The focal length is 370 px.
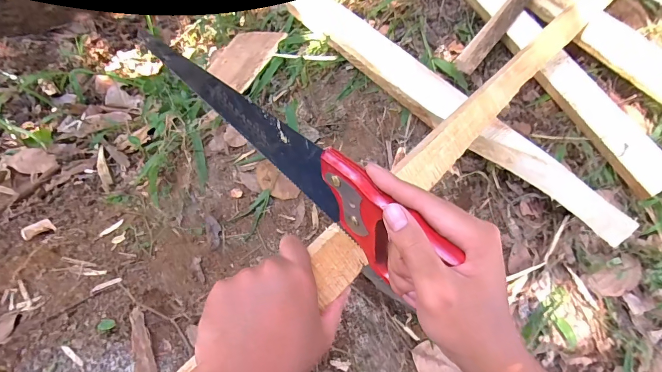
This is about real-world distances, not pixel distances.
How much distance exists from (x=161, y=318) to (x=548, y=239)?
546 millimetres

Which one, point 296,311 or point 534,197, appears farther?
point 534,197

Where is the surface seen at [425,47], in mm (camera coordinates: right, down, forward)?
(171, -250, 668)

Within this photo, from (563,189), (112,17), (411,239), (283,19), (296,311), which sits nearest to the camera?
(411,239)

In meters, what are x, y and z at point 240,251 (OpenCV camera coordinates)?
(-0.132, 0.095, 0.538)

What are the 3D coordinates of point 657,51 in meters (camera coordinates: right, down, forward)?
(0.491, -0.203, 0.558)

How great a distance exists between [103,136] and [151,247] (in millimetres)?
460

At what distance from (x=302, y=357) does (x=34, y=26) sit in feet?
6.313

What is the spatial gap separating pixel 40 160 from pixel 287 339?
0.796 m

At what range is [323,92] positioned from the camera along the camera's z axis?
2.274 ft

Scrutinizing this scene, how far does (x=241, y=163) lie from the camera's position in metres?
0.638

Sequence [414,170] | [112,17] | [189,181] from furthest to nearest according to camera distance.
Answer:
[112,17] > [189,181] > [414,170]

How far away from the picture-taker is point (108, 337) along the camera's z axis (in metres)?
0.467

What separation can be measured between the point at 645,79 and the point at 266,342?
67.5 centimetres

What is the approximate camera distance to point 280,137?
0.354m

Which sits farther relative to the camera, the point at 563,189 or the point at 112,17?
the point at 112,17

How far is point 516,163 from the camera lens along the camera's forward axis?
53.9 cm

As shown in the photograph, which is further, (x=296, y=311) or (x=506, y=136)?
(x=506, y=136)

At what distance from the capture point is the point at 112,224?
598mm

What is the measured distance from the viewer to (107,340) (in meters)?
0.464

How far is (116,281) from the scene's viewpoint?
51.8cm

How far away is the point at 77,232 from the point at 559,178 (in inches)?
28.96

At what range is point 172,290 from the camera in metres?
0.503
